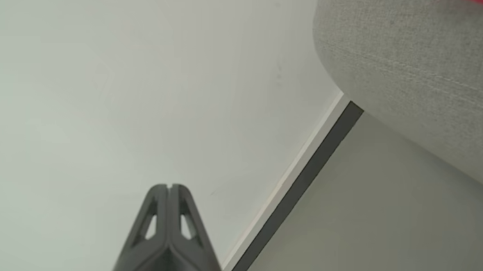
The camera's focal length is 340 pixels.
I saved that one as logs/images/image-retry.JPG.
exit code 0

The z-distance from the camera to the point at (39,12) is 0.519 m.
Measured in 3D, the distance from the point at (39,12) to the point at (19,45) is 0.066 m.
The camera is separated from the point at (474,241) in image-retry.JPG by 0.500 m.
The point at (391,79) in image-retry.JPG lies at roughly 0.295 m from the camera.
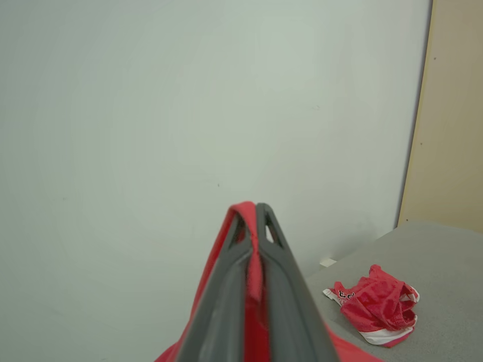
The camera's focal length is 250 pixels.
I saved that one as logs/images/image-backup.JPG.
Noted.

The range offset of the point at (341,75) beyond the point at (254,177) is 0.194 m.
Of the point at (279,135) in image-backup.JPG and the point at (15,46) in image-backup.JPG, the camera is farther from the point at (279,135) in image-backup.JPG.
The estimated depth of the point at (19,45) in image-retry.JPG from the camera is 0.527 m.
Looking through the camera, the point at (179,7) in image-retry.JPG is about 0.583 m away.
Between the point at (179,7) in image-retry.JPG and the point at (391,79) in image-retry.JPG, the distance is 0.401 m.
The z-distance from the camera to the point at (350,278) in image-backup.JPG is 0.685 m.
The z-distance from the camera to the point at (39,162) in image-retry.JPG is 0.614 m.
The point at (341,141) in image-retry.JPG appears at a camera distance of 0.780 m.
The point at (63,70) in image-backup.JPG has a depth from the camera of 0.459 m.
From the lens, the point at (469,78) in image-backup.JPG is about 1.186 m away.
